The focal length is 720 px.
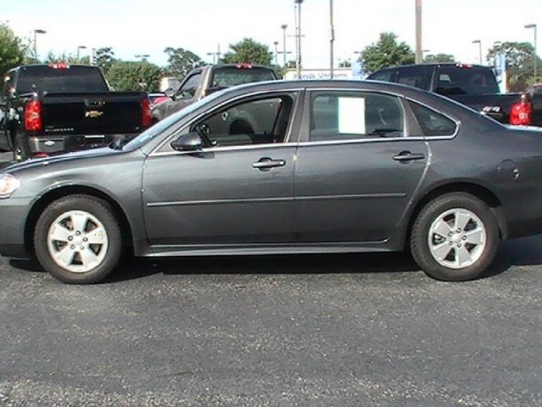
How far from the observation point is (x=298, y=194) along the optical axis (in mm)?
5531

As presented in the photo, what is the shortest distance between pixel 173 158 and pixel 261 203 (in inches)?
29.9

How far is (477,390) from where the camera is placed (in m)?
3.72

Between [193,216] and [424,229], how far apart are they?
1.80 meters

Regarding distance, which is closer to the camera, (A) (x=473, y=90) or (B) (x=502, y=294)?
(B) (x=502, y=294)

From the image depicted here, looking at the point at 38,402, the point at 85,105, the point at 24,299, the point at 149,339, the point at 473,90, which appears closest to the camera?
the point at 38,402

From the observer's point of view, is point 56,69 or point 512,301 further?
point 56,69

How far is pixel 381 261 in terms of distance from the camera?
249 inches

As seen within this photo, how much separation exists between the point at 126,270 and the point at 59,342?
5.47 feet

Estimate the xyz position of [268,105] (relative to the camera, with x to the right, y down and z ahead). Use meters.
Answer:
(-0.02, -0.80, 5.89)

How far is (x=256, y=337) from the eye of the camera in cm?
450

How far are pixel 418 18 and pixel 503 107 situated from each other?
52.1 ft

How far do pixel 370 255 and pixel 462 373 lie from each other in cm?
264

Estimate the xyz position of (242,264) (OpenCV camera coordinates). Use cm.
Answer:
(-25, 52, 622)

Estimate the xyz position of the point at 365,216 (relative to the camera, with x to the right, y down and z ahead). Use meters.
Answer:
(0.73, 0.10, 5.60)

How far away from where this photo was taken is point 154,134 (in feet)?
18.8

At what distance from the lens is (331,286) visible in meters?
5.58

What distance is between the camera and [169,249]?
562cm

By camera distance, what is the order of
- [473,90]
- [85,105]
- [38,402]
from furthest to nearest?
[473,90]
[85,105]
[38,402]

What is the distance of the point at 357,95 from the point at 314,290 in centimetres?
161

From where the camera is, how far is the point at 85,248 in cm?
560

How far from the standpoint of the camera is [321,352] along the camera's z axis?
4244 mm

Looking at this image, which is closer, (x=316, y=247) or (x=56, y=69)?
(x=316, y=247)
